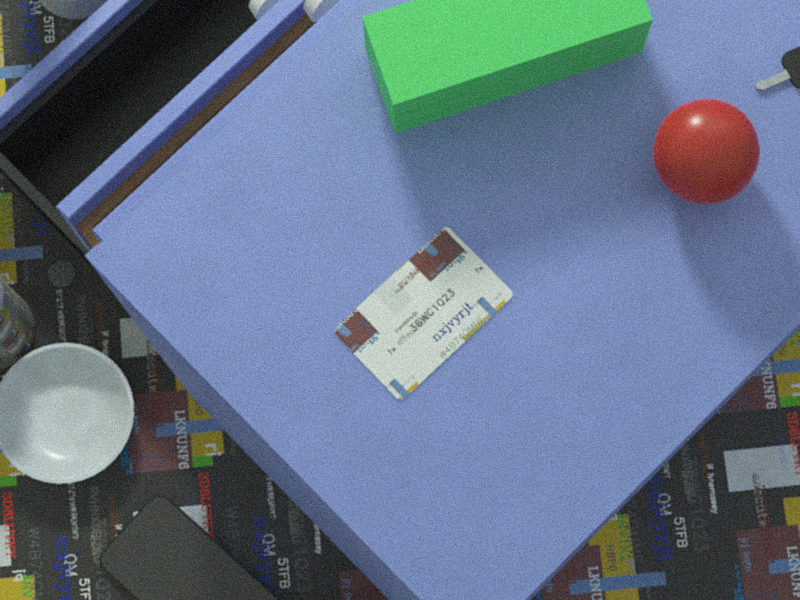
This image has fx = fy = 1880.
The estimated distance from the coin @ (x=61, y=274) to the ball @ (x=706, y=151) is 685 mm.
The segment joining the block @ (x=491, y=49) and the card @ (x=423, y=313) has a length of 147 mm.
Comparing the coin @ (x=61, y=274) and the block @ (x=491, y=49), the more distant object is the coin.
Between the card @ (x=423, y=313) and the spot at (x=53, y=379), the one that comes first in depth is the card @ (x=423, y=313).
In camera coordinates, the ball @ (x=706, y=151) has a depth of 984 mm.
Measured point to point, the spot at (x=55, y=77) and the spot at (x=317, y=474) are 560 mm apart.
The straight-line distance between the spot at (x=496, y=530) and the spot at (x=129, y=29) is 629 mm.
